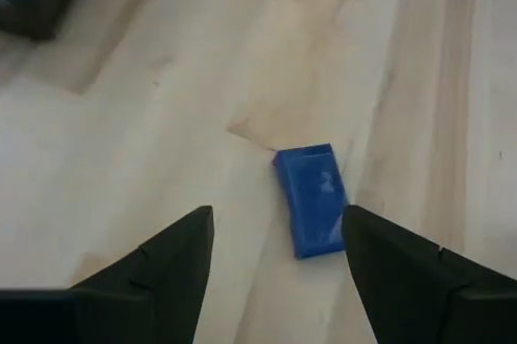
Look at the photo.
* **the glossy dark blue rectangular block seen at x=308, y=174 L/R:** Right.
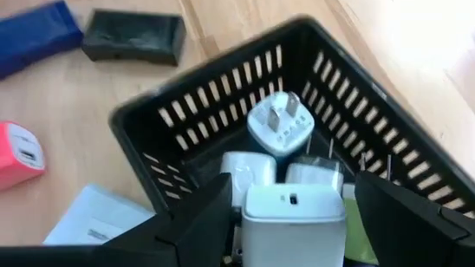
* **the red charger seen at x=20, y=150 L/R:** Left.
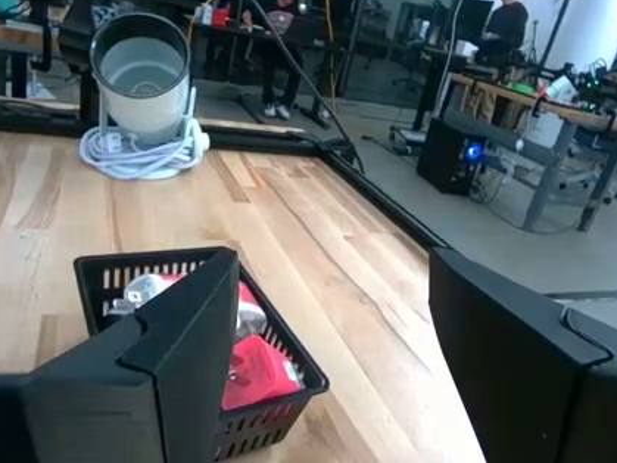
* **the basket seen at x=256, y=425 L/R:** Left.
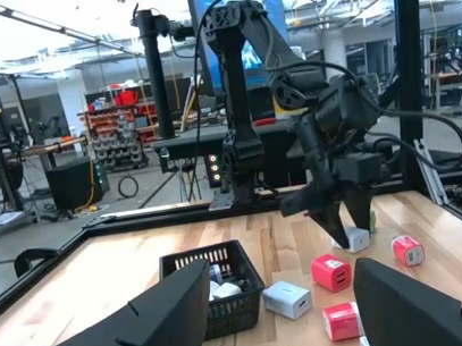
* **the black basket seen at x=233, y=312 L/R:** Left.
